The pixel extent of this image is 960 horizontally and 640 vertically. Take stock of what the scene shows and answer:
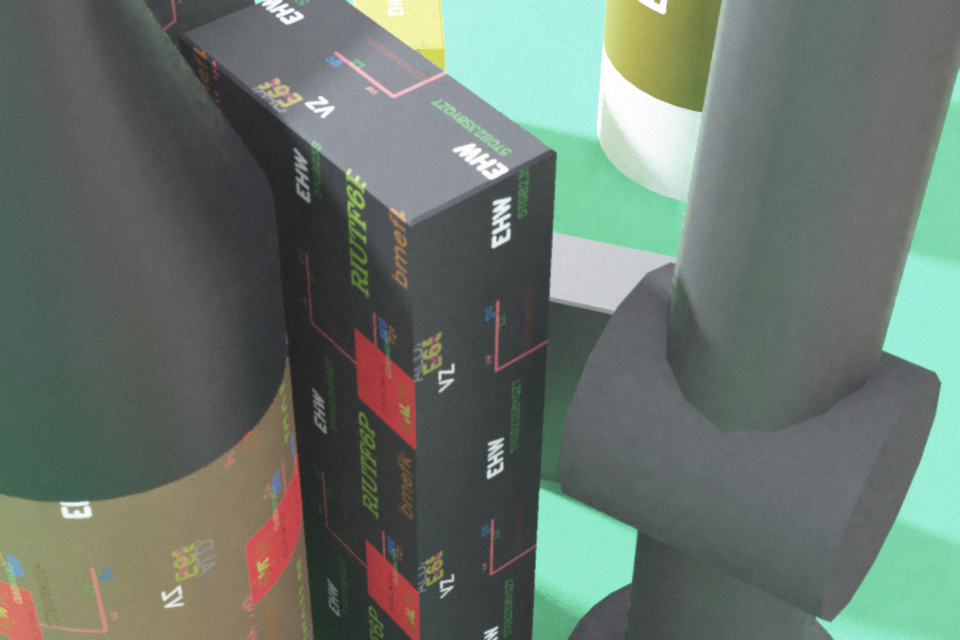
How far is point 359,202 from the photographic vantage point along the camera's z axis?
342 mm

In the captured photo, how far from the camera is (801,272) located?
1.057 ft

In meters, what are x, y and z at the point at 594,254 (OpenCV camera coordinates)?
(0.032, -0.019, 0.493)

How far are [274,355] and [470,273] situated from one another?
43 mm

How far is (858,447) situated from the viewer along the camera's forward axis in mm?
340

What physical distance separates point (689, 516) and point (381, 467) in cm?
7.4

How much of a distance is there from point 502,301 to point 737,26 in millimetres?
84

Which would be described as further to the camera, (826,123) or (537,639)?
(537,639)

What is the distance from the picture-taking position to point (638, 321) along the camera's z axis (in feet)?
1.187

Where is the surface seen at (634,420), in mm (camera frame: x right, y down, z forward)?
(32, 21, 357)

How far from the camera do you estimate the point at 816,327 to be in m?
0.330

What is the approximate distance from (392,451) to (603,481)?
48 millimetres

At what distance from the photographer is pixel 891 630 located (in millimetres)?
489

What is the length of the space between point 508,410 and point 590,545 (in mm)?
134

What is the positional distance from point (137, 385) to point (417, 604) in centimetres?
12.4

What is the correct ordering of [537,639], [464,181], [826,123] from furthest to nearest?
[537,639], [464,181], [826,123]

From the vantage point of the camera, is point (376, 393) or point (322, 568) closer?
point (376, 393)

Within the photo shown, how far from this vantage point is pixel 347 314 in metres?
0.369

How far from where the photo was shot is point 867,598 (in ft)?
1.633

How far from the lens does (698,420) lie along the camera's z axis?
13.82 inches

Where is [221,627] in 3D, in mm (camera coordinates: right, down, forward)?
(-54, 64, 362)

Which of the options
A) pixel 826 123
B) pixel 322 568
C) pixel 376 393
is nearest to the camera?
pixel 826 123

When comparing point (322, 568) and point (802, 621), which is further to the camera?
point (322, 568)
